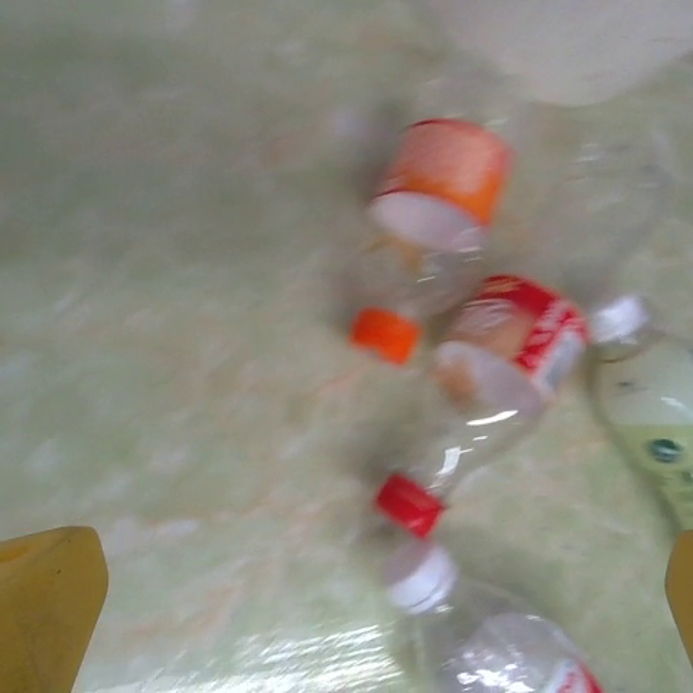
**am I lined up on the red cap near (402, 498) to within 5 cm
Answer yes or no.**
No.

**Tell me the along-axis distance from the gripper's tips to the white-capped bottle near (480, 638). Answer in centimetres. Round it.**
9 cm.

**How far in the gripper's pointing direction does the white cap near (422, 573) lie beyond the fingertips? Answer in centimetres. Round it.**
10 cm.

**What's the left-right and up-down distance between where the gripper is pointing and the white-capped bottle near (480, 638)? Answer in centimetres. Round it.**
Right: 4 cm and down: 17 cm.

